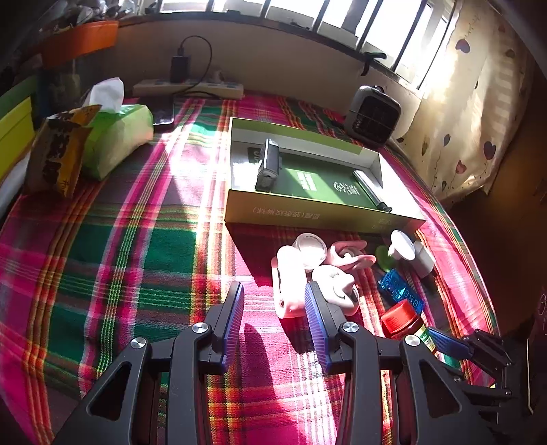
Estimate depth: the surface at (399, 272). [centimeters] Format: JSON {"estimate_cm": 20}
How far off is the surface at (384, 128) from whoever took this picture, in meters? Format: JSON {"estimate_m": 0.39}
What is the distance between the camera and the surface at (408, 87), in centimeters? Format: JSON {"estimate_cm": 46}
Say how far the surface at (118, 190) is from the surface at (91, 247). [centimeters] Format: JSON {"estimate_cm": 7}
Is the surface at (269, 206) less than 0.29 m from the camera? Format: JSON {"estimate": true}
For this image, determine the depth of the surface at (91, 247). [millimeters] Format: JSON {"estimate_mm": 121}
